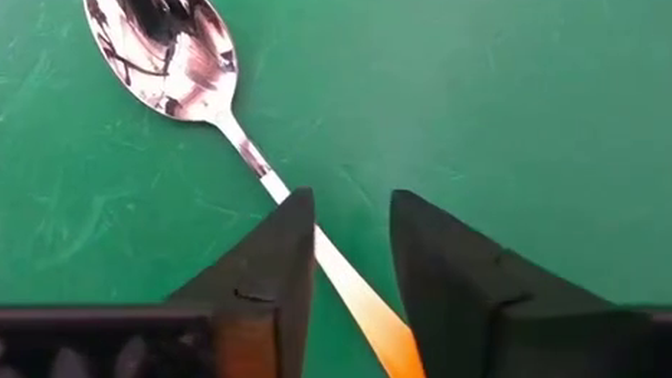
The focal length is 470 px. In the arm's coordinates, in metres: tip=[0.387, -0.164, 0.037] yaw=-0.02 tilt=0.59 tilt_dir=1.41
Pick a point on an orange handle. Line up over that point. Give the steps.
Orange handle: pixel (350, 293)
Going straight down, the gripper lands at: (336, 213)
Gap right in the picture ~ 0.002 m
Gap up in the picture ~ -0.022 m
Picture right, in the arm's axes = (cos(yaw), sin(yaw)) = (cos(-0.02), sin(-0.02)) = (1.000, -0.020)
Picture up, in the arm's axes = (-sin(yaw), cos(yaw)) = (0.020, 1.000)
Move = gap right * picture right + gap up * picture up = 0.002 * (1.000, -0.020) + (-0.022) * (0.020, 1.000) = (0.002, -0.022) m
New position = tip + move = (0.387, -0.164) + (0.002, -0.022) = (0.389, -0.186) m
Length of the move = sqrt(0.002**2 + (-0.022)**2) = 0.022 m
Lined up to begin with (within 0.02 m)? 0.022 >= 0.02, so no
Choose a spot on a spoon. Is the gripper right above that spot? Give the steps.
Spoon: pixel (159, 28)
Going straight down, the gripper lands at: (336, 213)
Gap right in the picture ~ -0.052 m
Gap up in the picture ~ 0.051 m
Picture right, in the arm's axes = (cos(yaw), sin(yaw)) = (cos(-0.02), sin(-0.02)) = (1.000, -0.020)
Picture up, in the arm's axes = (-sin(yaw), cos(yaw)) = (0.020, 1.000)
Move = gap right * picture right + gap up * picture up = -0.052 * (1.000, -0.020) + 0.051 * (0.020, 1.000) = (-0.051, 0.052) m
New position = tip + move = (0.387, -0.164) + (-0.051, 0.052) = (0.336, -0.112) m
Length of the move = sqrt((-0.051)**2 + 0.052**2) = 0.073 m
Lined up (within 0.02 m)? 0.073 >= 0.02, so no
